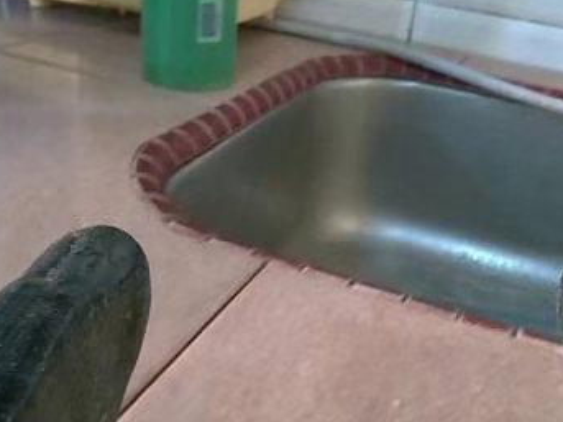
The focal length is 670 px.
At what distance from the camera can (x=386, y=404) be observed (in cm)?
18.9

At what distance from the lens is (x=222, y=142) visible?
0.38m

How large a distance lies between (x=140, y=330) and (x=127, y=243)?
0.044 feet

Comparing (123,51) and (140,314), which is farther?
(123,51)

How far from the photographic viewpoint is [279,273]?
246 mm

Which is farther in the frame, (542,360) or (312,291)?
(312,291)

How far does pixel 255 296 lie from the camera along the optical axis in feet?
0.76

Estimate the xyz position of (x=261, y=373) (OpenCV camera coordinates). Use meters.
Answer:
(-0.006, 0.049, 0.198)

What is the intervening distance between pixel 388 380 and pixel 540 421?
1.78 inches

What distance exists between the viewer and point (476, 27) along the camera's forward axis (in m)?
0.58

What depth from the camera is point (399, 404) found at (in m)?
0.19

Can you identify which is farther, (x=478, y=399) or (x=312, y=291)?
(x=312, y=291)

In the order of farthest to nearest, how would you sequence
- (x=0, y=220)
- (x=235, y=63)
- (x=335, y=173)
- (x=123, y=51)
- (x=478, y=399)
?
(x=335, y=173) → (x=123, y=51) → (x=235, y=63) → (x=0, y=220) → (x=478, y=399)

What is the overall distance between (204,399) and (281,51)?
384 mm

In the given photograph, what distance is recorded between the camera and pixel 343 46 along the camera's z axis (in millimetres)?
557

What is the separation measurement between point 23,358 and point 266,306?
0.16 m

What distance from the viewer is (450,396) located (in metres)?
0.19

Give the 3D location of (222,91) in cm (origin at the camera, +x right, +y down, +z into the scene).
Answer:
(-3.8, -7.8, 42.8)

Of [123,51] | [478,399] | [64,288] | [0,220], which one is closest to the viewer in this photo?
[64,288]

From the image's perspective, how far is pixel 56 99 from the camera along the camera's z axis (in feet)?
1.28

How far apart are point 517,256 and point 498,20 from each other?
0.21 meters

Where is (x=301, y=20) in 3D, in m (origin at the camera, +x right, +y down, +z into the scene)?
(0.020, -0.181, 0.620)

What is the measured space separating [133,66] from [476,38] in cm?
31.0
